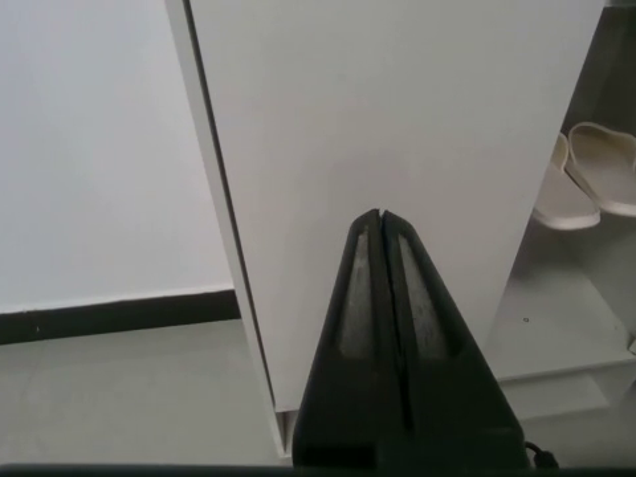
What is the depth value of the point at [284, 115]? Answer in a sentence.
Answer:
Along the camera's viewing axis, the point at [284, 115] is 23.7 centimetres out.
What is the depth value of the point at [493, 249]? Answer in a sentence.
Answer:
Along the camera's viewing axis, the point at [493, 249] is 33.1 centimetres out.
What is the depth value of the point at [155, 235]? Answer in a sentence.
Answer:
Along the camera's viewing axis, the point at [155, 235] is 60.2 centimetres out.
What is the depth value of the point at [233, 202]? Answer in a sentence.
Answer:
Along the camera's viewing axis, the point at [233, 202] is 26.8 centimetres out.
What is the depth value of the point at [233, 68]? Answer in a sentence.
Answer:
Along the camera's viewing axis, the point at [233, 68] is 21.7 centimetres out.
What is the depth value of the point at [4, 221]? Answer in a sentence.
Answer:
Along the camera's viewing axis, the point at [4, 221] is 56.6 centimetres out.
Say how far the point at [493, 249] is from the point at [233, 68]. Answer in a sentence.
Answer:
Going straight from the point at [493, 249] to the point at [233, 68] covers 23.0 centimetres.
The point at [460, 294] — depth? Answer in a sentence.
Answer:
Looking through the camera, the point at [460, 294] is about 36.3 centimetres away.
